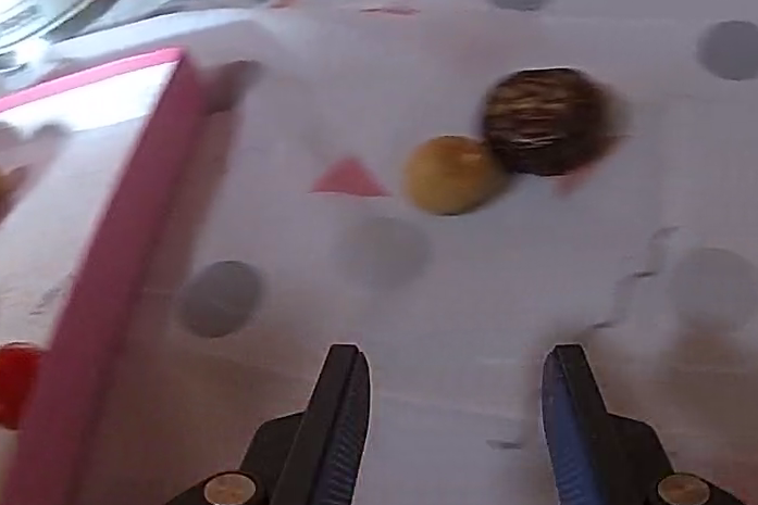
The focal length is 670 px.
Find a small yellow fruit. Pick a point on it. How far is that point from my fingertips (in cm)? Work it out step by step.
Where the fingertips would meet: at (460, 368), depth ≈ 12.9 cm
Small yellow fruit: at (454, 174), depth ≈ 21.0 cm
Ahead = object depth - fingertip depth = 21.0 - 12.9 = 8.1 cm
Right of the fingertips ≈ -0.1 cm
Down from the fingertips ≈ -3.9 cm
Straight-line distance = √(ahead² + right² + down²) = √(8.1² + (-0.1)² + (-3.9)²) = 9.0 cm
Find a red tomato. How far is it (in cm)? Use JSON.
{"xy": [12, 365], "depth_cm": 17.4}
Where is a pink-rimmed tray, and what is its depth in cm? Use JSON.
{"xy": [90, 149], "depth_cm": 28.4}
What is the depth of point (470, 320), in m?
0.191
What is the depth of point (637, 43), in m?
0.265
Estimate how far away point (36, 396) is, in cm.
15.6
